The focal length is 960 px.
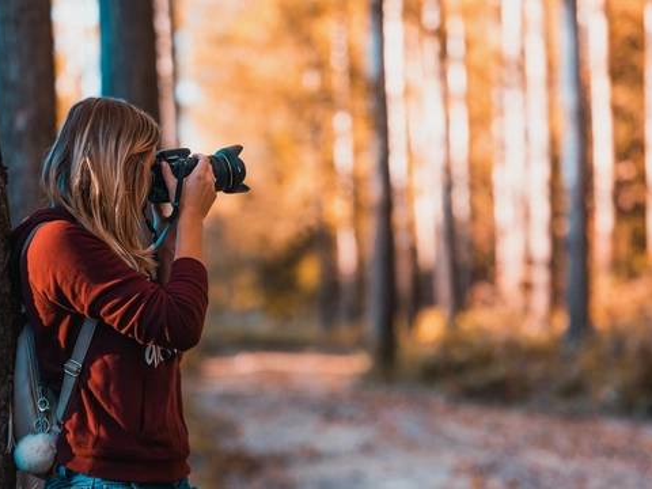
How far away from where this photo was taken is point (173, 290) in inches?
98.0

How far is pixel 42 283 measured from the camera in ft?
8.12

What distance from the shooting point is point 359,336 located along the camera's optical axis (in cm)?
2630

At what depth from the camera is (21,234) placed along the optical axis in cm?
266

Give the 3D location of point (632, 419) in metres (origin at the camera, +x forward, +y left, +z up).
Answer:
(11.44, -3.63, -2.07)

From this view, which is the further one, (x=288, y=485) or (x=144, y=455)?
(x=288, y=485)

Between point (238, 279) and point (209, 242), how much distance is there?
86.8 inches

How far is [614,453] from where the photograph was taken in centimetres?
934

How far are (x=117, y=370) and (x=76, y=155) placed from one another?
1.90 feet

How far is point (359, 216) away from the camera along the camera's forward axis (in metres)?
27.5

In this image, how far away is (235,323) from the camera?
109ft

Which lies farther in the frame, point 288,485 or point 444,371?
point 444,371

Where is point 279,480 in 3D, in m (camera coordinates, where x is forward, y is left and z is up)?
(8.54, 0.42, -2.10)

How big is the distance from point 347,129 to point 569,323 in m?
11.3

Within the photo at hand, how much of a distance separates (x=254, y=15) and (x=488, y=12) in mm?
6080

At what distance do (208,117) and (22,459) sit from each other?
26015 mm

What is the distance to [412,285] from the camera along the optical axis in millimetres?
25167

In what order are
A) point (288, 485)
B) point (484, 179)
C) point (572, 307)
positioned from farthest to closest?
point (484, 179) > point (572, 307) > point (288, 485)

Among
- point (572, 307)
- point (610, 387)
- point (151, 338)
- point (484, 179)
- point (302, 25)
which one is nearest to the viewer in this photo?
point (151, 338)

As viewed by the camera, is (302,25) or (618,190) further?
(618,190)

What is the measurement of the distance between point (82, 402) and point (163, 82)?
12.7 meters

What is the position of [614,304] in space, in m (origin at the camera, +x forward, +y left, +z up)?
(18.06, -5.40, -1.13)

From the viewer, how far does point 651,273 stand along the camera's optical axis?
20951mm
